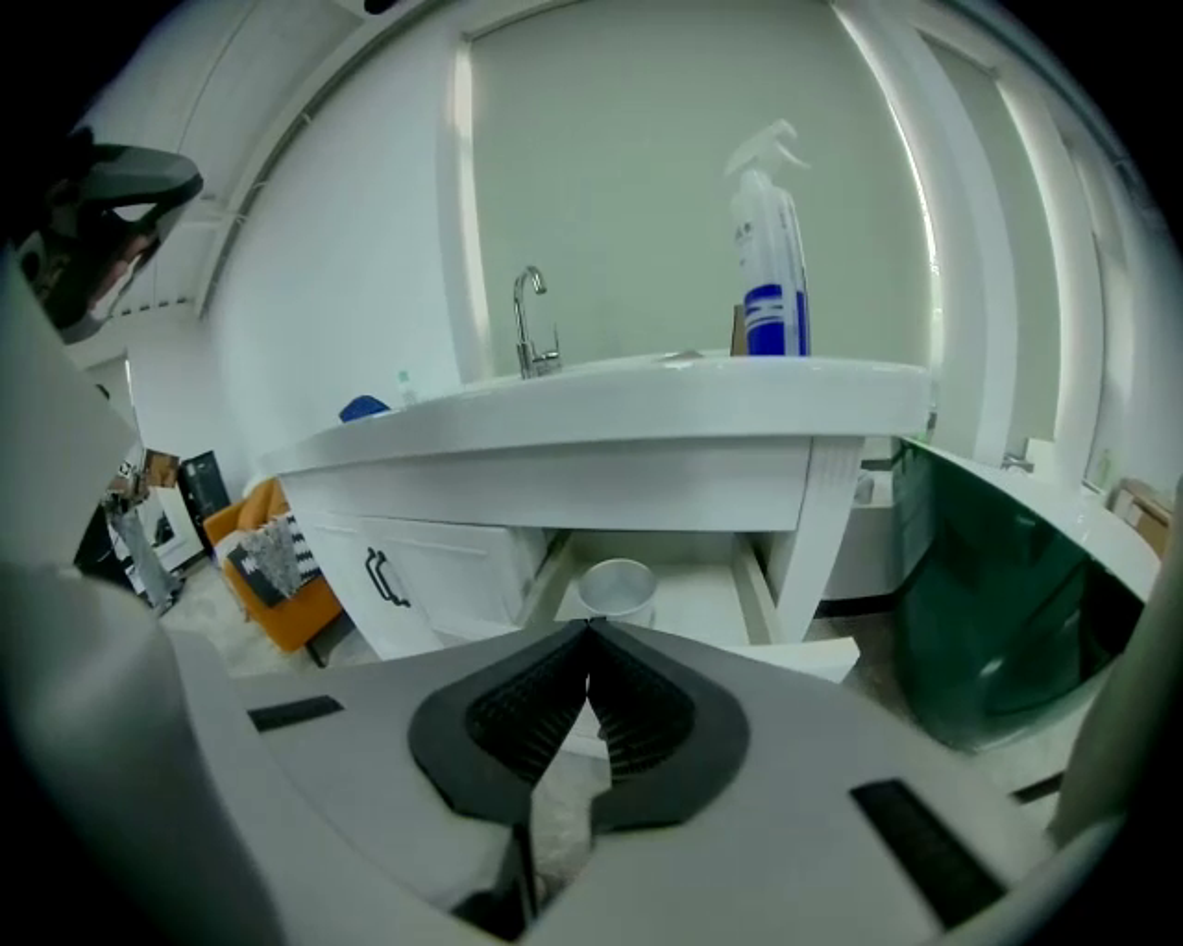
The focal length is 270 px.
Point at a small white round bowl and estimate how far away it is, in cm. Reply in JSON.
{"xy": [616, 588], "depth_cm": 30.8}
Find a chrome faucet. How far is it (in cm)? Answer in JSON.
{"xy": [525, 355], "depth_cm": 60.4}
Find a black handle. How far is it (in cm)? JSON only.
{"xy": [385, 577], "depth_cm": 42.8}
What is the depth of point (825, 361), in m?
0.135
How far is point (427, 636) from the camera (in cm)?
48.9
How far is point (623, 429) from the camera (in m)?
0.183
